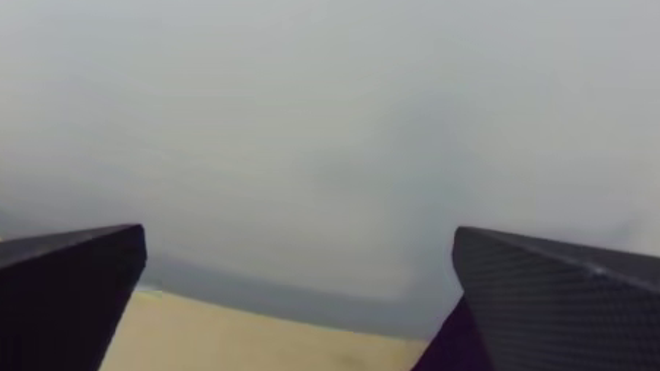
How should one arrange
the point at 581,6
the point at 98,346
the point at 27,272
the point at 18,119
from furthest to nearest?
the point at 18,119
the point at 581,6
the point at 98,346
the point at 27,272

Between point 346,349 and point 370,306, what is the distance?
0.164m

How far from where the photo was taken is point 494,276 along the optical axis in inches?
3.69

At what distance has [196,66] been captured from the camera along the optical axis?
0.521 metres

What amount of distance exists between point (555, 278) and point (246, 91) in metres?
0.487

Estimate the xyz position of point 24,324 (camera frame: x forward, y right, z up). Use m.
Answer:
(0.063, -0.044, -0.022)

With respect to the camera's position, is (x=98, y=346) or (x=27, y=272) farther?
(x=98, y=346)

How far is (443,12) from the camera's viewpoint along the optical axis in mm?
447

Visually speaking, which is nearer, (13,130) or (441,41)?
(441,41)

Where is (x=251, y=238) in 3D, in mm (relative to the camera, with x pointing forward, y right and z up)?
(644, -100, -70)

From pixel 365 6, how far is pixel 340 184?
0.682ft

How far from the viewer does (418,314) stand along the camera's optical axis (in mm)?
672

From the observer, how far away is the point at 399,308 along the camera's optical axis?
0.671 metres

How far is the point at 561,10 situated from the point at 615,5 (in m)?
0.059

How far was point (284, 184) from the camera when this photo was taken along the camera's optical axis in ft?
1.931

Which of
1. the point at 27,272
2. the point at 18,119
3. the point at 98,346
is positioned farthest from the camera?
the point at 18,119

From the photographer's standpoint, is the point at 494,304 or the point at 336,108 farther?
the point at 336,108

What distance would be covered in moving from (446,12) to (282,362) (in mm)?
383

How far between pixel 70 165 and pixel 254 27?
1.156 feet

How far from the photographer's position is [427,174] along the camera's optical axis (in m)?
0.550

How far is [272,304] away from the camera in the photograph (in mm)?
707

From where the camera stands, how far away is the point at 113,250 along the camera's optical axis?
3.61 inches

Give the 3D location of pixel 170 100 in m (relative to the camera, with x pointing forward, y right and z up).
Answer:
(0.551, -0.184, 0.096)
